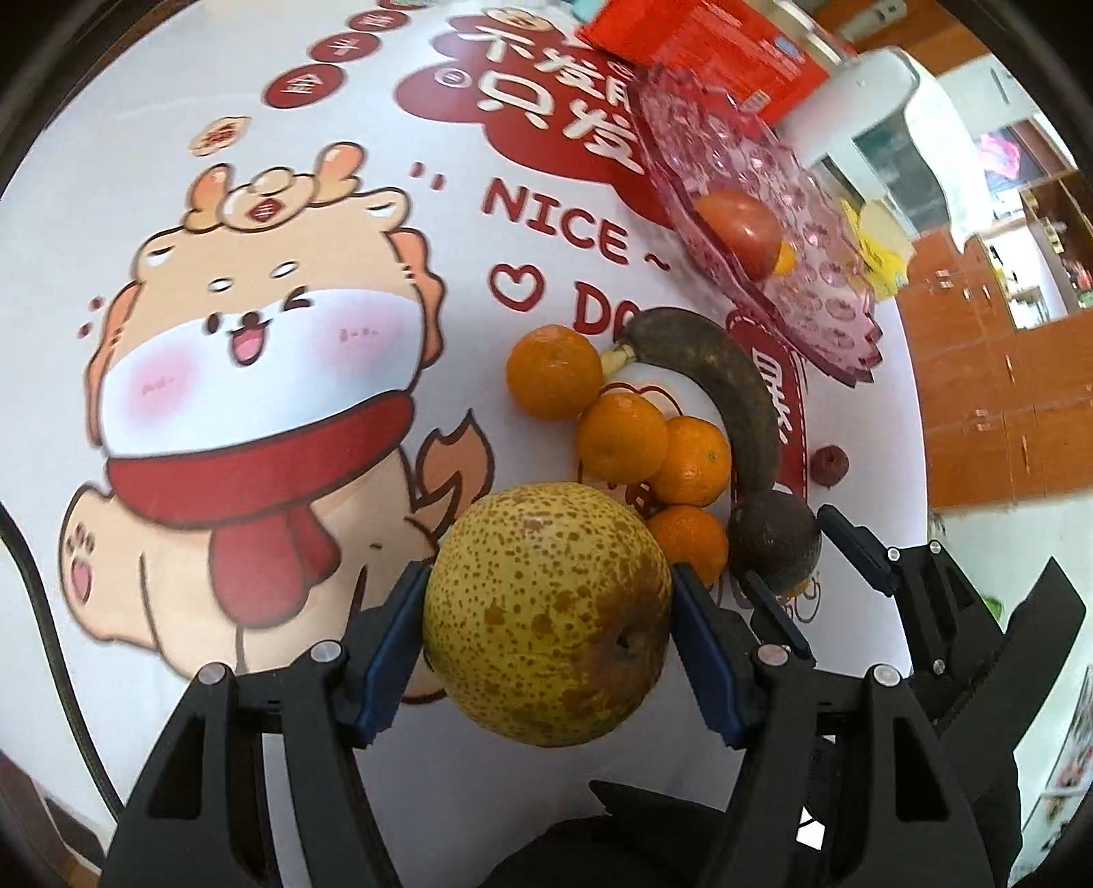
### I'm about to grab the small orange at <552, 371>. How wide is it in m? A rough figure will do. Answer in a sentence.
The true width of the small orange at <552, 371> is 0.04 metres.

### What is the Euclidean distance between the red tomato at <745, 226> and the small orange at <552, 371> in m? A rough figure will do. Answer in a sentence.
From the red tomato at <745, 226> to the small orange at <552, 371> it is 0.17 metres.

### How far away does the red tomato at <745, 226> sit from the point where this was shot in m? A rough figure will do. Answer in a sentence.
The distance between the lens and the red tomato at <745, 226> is 0.21 metres.

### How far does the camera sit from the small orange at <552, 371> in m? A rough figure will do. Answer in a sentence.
The small orange at <552, 371> sits 0.16 metres from the camera.

